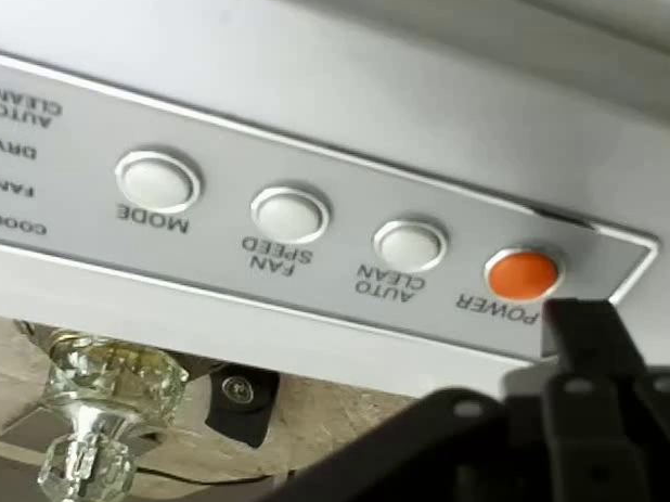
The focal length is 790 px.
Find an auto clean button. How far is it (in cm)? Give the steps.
Pixel: (409, 246)
Edges: (374, 247), (447, 247)
Apparent size = 447 − 374 = 73 px
Actual size ≈ 1.5 cm
Depth = focal length × actual size / apparent size = 790 × 1.5 / 73 = 16.2 cm
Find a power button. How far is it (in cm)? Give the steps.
Pixel: (524, 274)
Edges: (485, 274), (562, 274)
Apparent size = 562 − 485 = 77 px
Actual size ≈ 1.7 cm
Depth = focal length × actual size / apparent size = 790 × 1.7 / 77 = 17.4 cm
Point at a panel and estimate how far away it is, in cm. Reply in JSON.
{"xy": [218, 206], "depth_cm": 15.9}
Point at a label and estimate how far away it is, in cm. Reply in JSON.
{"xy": [490, 305], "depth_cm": 18.4}
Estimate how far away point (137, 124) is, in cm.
14.4
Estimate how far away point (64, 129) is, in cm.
14.4
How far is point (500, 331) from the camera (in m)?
0.190
